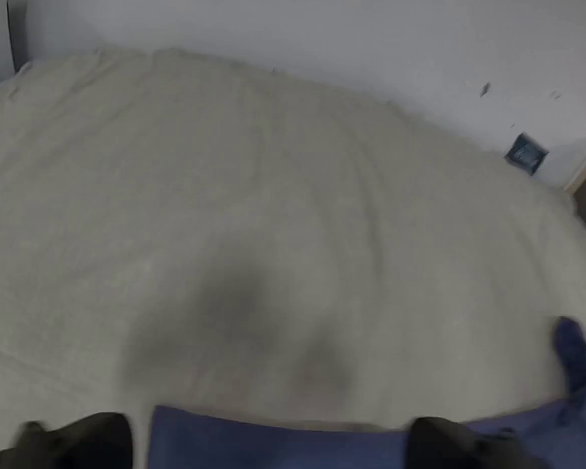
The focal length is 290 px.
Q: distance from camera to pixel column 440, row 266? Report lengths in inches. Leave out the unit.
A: 11.1
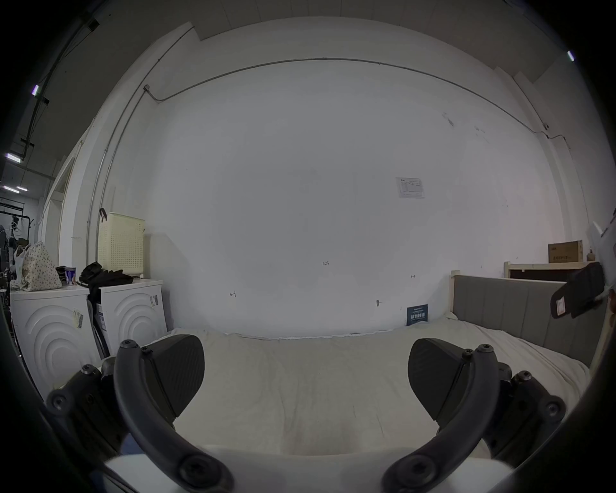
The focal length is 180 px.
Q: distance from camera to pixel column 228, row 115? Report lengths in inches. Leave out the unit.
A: 50.6
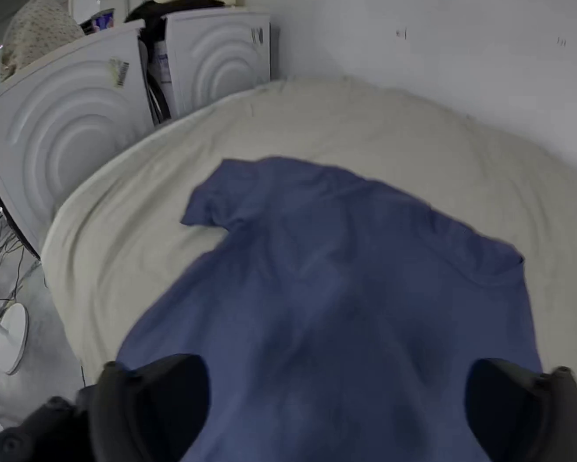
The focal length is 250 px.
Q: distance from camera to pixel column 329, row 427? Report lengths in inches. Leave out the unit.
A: 6.0
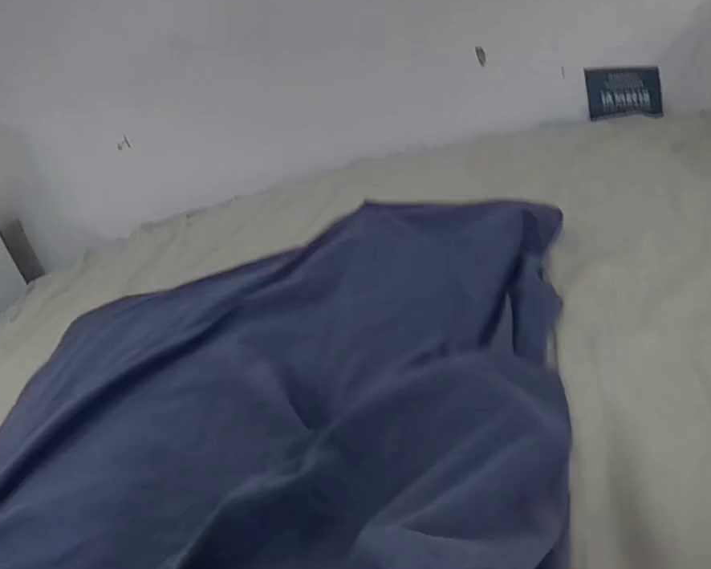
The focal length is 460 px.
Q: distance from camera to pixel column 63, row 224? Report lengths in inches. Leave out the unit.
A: 56.4
